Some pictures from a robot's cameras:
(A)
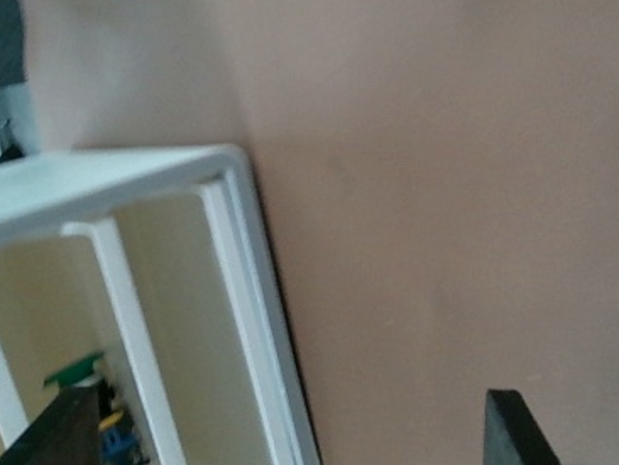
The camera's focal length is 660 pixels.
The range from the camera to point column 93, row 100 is 56.2 centimeters.
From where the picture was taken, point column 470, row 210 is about 25.6 centimeters away.
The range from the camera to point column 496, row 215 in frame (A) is 24.6 centimeters.
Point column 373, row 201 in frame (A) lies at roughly 30.3 centimeters from the camera.
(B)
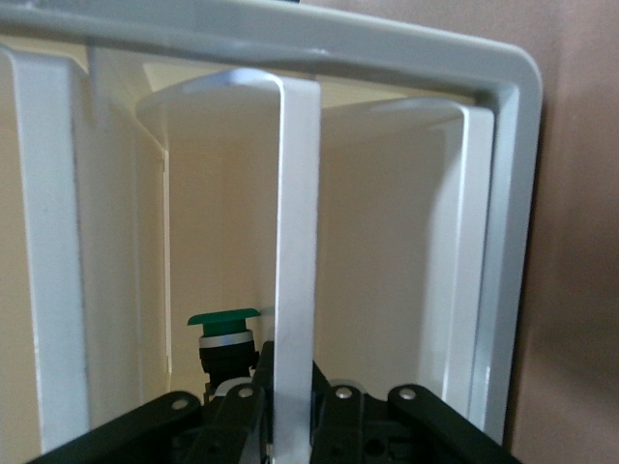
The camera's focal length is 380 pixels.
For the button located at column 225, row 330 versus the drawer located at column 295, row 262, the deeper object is the button.
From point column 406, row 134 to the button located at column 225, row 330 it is 15.3 centimeters.
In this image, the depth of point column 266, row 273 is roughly 21.5 centimeters.
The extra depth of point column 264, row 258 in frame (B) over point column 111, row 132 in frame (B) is 8.7 centimeters.
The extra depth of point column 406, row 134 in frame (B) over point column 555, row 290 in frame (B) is 4.3 centimeters.
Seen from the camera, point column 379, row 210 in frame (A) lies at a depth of 30.1 centimeters.
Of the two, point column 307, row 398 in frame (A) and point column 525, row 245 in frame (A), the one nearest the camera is point column 525, row 245 in frame (A).
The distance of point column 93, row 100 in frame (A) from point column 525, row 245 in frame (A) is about 43.3 centimeters.
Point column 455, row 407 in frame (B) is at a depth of 14.9 centimeters.
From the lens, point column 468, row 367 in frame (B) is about 14.6 centimeters away.
